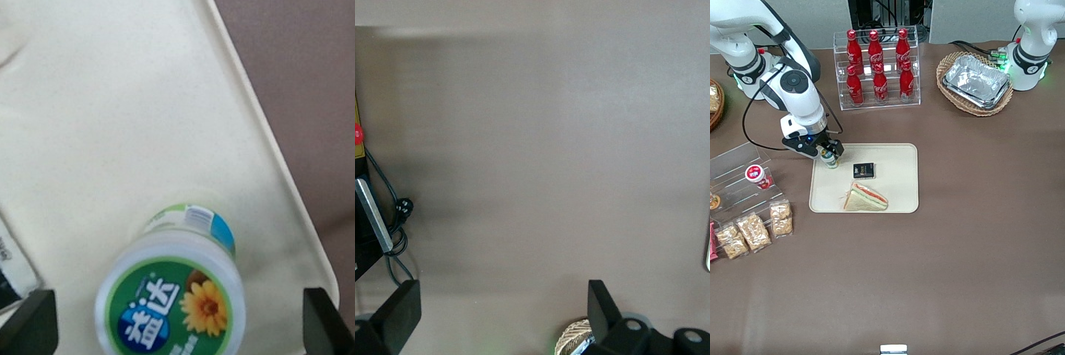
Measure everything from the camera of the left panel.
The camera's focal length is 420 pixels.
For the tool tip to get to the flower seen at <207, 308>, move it 0.01 metres right, 0.00 metres down and 0.01 metres back.
